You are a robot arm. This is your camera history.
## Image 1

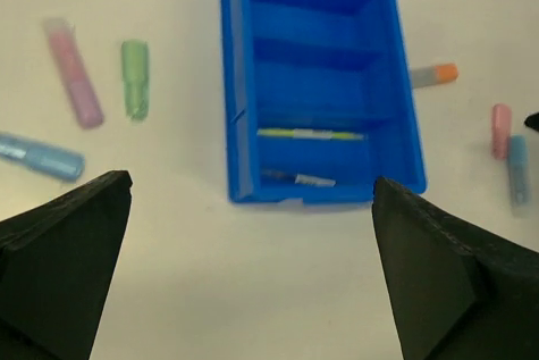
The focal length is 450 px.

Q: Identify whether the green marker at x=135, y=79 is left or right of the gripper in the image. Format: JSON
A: {"answer": "left"}
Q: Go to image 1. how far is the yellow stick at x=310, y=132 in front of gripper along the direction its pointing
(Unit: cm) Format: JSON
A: {"answer_cm": 24.8}
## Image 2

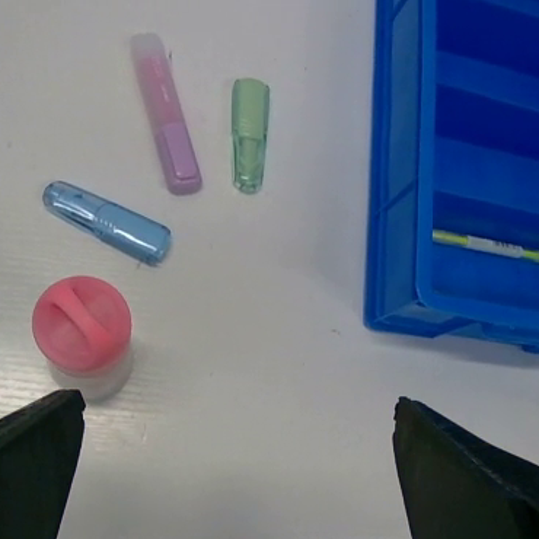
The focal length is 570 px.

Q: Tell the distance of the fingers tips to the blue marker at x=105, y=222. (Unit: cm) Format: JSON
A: {"answer_cm": 25.2}
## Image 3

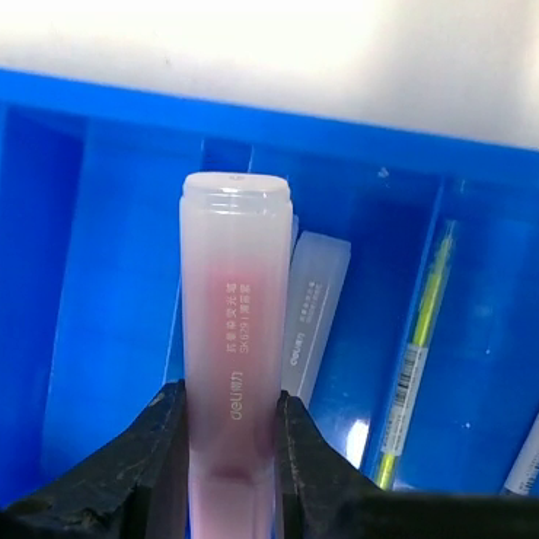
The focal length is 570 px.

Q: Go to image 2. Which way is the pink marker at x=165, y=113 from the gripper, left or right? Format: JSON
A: {"answer": "left"}
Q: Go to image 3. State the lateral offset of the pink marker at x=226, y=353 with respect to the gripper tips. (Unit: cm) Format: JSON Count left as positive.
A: {"left_cm": 0.1}
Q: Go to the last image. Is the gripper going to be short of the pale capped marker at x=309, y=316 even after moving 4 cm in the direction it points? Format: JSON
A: {"answer": true}
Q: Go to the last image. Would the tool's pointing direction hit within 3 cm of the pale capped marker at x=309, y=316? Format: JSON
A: {"answer": false}
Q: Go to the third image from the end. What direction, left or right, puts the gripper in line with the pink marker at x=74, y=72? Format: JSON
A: {"answer": "left"}
